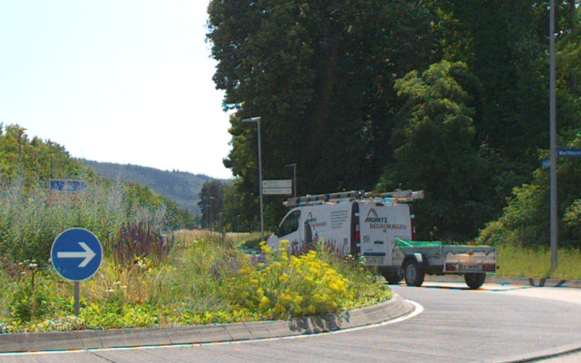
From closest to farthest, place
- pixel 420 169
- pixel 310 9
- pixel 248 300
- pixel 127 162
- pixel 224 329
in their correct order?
pixel 224 329 → pixel 248 300 → pixel 127 162 → pixel 420 169 → pixel 310 9

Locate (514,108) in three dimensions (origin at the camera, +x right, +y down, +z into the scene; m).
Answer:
(11.47, -3.55, 59.19)

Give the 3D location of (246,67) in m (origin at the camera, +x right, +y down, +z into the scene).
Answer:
(-2.29, -5.60, 59.23)

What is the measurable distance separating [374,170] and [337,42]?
8.40 metres

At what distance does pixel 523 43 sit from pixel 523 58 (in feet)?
2.27

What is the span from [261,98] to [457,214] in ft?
41.3

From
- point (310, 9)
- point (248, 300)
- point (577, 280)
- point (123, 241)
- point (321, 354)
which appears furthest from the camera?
point (310, 9)

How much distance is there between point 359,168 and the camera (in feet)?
195

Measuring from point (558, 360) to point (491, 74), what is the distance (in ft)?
159

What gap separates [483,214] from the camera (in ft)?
168

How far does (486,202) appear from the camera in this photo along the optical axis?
51.7 m

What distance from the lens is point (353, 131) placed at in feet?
196

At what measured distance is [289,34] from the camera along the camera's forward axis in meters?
57.3

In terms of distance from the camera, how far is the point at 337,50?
65321 mm

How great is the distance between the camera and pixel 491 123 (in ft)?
196

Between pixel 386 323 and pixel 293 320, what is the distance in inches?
69.4

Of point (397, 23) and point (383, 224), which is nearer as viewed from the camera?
point (383, 224)

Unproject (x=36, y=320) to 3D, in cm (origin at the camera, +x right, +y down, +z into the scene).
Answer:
(-275, 144, 1233)

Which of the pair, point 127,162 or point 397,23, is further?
point 397,23

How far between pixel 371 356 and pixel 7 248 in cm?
706

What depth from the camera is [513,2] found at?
59555 mm

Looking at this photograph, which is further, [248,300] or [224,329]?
[248,300]

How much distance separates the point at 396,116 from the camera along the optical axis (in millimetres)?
54559
